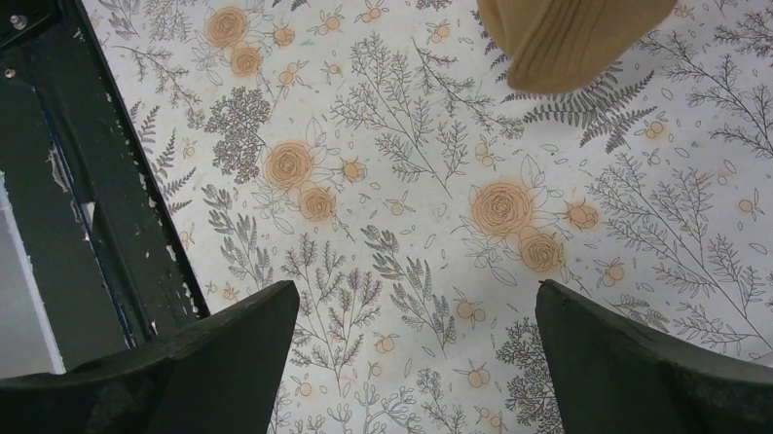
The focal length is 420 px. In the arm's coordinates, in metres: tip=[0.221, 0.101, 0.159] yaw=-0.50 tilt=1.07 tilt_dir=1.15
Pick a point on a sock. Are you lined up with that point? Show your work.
Sock: pixel (554, 65)
Spot straight below the gripper: (449, 304)
Offset right in the picture ≈ 0.069 m
Offset up in the picture ≈ 0.132 m
Picture right, in the arm's axes = (cos(yaw), sin(yaw)) = (cos(-0.50), sin(-0.50)) = (0.878, -0.479)
Picture up, in the arm's axes = (-sin(yaw), cos(yaw)) = (0.479, 0.878)
Move = offset right × picture right + offset up × picture up = 0.069 × (0.878, -0.479) + 0.132 × (0.479, 0.878) = (0.124, 0.083) m
Target = tip + move = (0.221, 0.101) + (0.124, 0.083) = (0.345, 0.184) m
Distance to move = √(0.124² + 0.083²) = 0.149 m
Lined up (within 0.02 m)? 0.149 ≥ 0.02, so no
